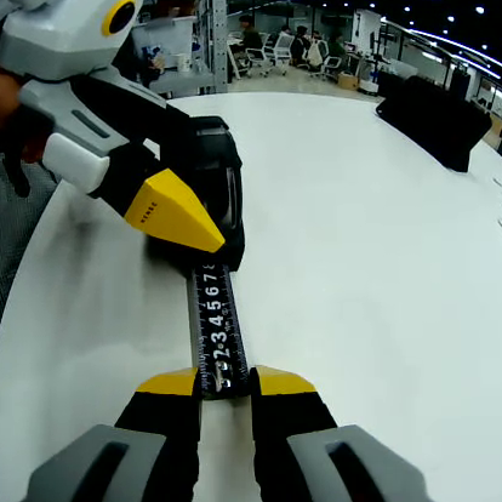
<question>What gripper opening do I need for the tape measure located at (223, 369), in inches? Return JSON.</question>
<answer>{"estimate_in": 0.9}</answer>
